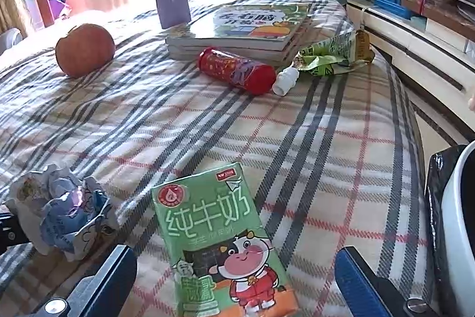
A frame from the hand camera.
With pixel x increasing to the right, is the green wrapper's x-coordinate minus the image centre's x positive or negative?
positive
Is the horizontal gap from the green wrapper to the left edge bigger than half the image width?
yes
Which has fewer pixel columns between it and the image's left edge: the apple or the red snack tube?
the apple
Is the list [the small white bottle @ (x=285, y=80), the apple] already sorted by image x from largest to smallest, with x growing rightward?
yes
